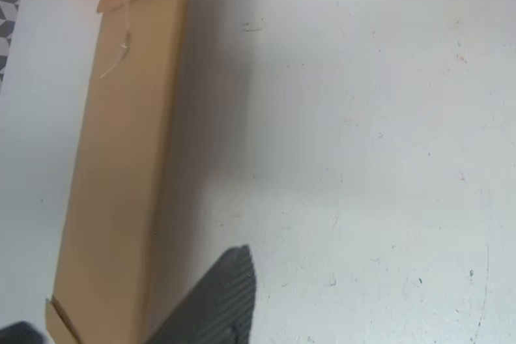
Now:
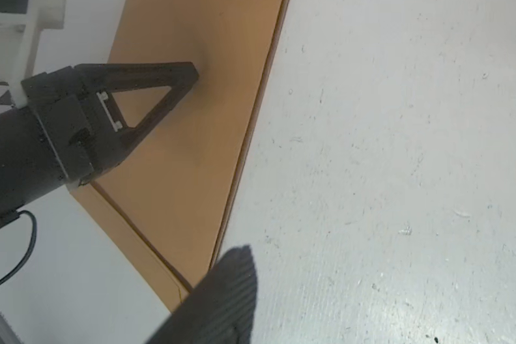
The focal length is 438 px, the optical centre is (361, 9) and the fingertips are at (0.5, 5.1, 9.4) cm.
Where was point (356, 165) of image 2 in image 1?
[287, 230]
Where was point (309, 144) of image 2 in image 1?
[246, 218]
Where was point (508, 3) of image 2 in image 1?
[392, 71]
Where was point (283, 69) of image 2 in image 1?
[222, 150]
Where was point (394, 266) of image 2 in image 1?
[324, 317]
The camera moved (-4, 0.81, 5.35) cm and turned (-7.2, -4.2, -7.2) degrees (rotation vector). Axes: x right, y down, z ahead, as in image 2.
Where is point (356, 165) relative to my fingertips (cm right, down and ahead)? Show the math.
In image 1: (287, 230)
Lens distortion: small
Corrected for the turn = (287, 230) rotated by (7.2, 4.2, 7.2) degrees = (301, 155)
Parallax in x = 301 - 356 = -55 px
Pixels from centre = 301 - 361 = -60 px
Depth = (focal length · move right - pixels from centre · move ahead) / parallax = (438 · (-4) - (-60) · 5.35) / (-55) = (-1752 - (-321)) / (-55) = -1431 / (-55) = 26.0 cm
Right of the camera ≈ -0.3 cm
Down from the camera ≈ 8.6 cm
Offset = (right, down, depth) - fingertips = (-0.3, 8.6, 26.0) - (0.5, 5.1, 9.4) = (-0.8, 3.5, 16.6) cm
If I closed now, would that point be between the fingertips? no
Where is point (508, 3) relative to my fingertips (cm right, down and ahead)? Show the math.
In image 1: (392, 71)
Lens distortion: small
Corrected for the turn = (392, 71) rotated by (7.2, 4.2, 7.2) degrees = (419, 21)
Parallax in x = 419 - 508 = -89 px
Pixels from centre = 419 - 361 = 58 px
Depth = (focal length · move right - pixels from centre · move ahead) / parallax = (438 · (-4) - 58 · 5.35) / (-89) = (-1752 - 310.3) / (-89) = -2062.3 / (-89) = 23.2 cm
Right of the camera = (x - centre x) · depth / focal length = (508 - 361) · 23.2 / 438 = 7.8 cm
Down from the camera = (y - centre y) · depth / focal length = (3 - 9) · 23.2 / 438 = -0.3 cm
Offset = (right, down, depth) - fingertips = (7.8, -0.3, 23.2) - (0.5, 5.1, 9.4) = (7.3, -5.4, 13.8) cm
If I closed now, would that point be between the fingertips? no
